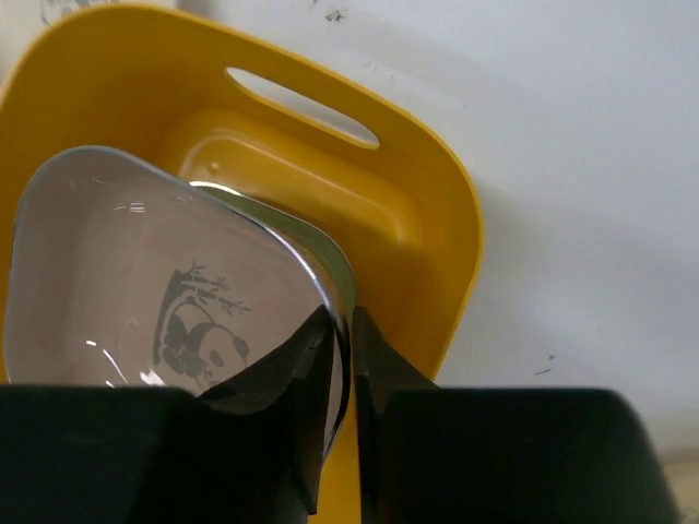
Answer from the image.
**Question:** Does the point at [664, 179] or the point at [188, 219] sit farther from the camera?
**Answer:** the point at [664, 179]

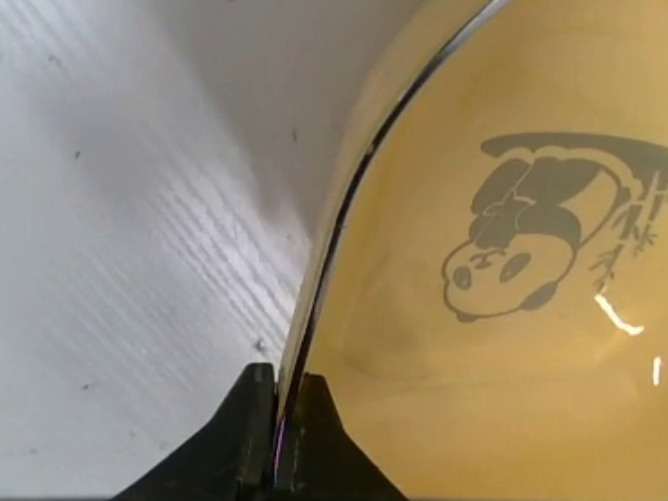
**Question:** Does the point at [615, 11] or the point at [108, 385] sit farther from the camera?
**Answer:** the point at [108, 385]

